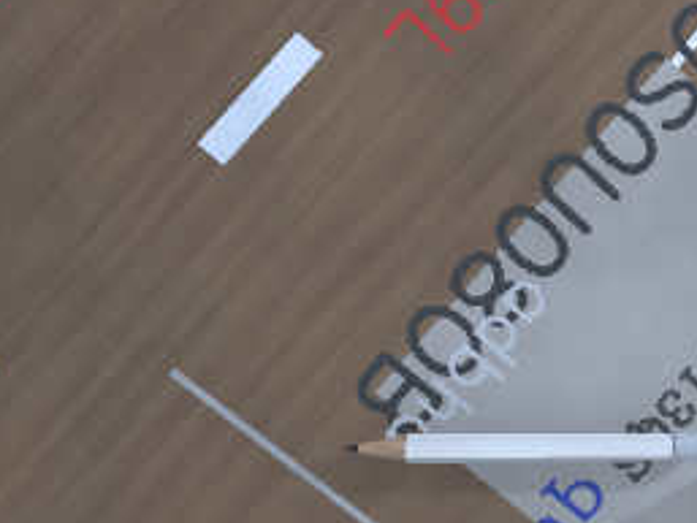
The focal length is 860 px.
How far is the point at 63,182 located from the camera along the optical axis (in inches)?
11.25

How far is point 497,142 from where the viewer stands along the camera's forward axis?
0.897 ft

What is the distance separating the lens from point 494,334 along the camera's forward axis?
0.891 feet

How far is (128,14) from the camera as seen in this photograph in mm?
285

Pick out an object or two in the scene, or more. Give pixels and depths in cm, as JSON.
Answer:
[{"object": "pencil", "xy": [535, 448], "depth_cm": 26.0}]

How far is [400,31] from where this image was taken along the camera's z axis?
0.278 metres
